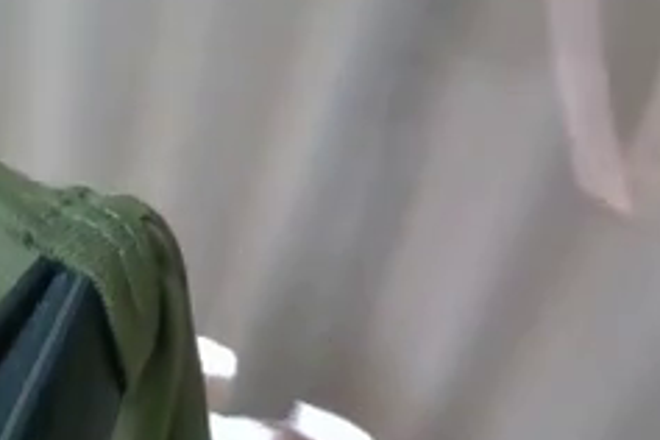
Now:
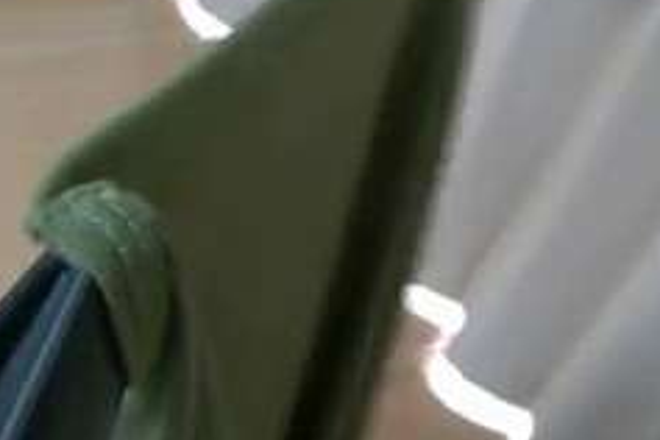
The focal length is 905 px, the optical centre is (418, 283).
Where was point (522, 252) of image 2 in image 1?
[154, 189]
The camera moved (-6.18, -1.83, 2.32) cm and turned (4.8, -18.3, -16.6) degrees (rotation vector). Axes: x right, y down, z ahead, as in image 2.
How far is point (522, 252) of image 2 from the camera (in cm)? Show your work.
Same point in image 1: (154, 189)
Lens distortion: small
With the camera's turn undone = (154, 189) rotated by (-4.8, 18.3, 16.6) degrees = (472, 239)
Shift in x = 472 - 522 = -50 px
Pixels from centre = 472 - 418 = 54 px
Depth = (focal length * move right - pixels from centre * move ahead) / shift = (905 * (-6.18) - 54 * 2.32) / (-50) = (-5592.9 - 125.28) / (-50) = -5718.18 / (-50) = 114.4 cm
